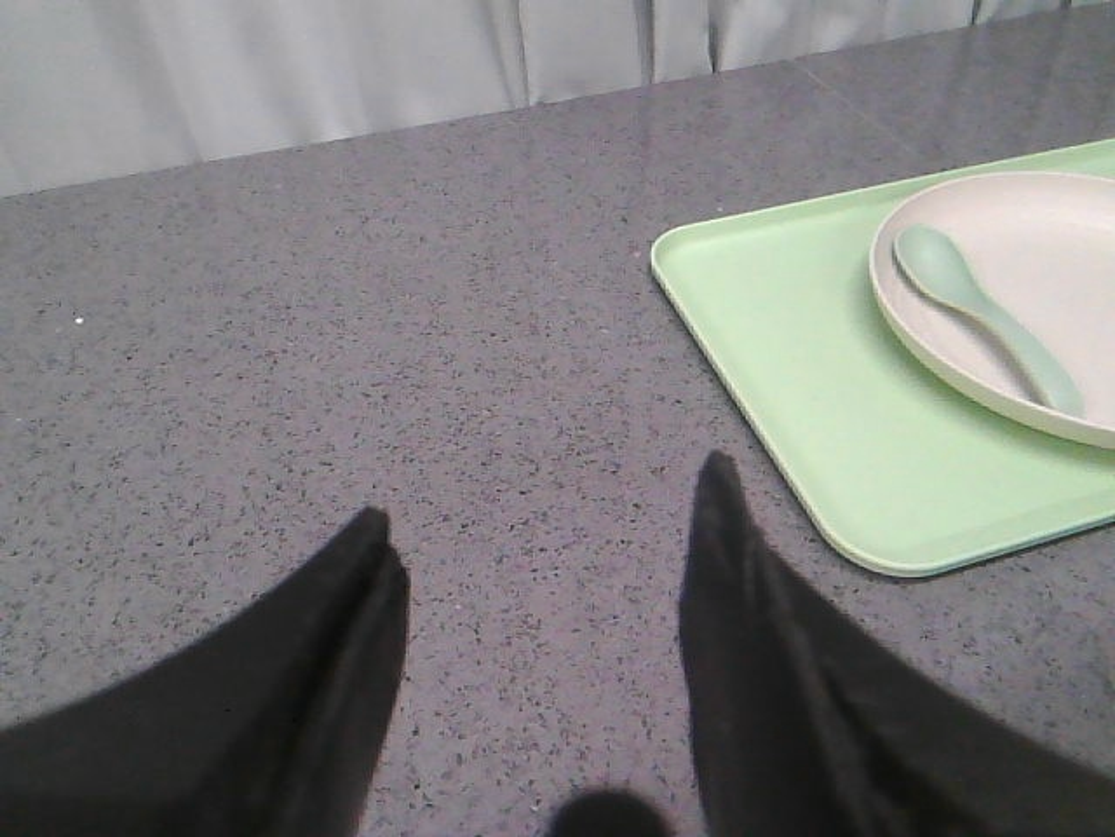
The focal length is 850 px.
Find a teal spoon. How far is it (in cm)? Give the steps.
Pixel: (927, 253)
Edges: (901, 231), (1082, 412)
Size in pixels = √((1082 - 901)² + (412 - 231)²) = 256 px
True size ≈ 14.2 cm
Depth = focal length × true size / size in pixels = 850 × 14.2 / 256 = 47.1 cm
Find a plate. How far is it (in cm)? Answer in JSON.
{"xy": [1032, 231], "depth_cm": 52.2}
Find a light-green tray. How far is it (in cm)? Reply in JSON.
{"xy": [924, 483], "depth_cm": 38.9}
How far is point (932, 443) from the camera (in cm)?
40.6
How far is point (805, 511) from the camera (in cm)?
38.1
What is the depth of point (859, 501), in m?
0.38
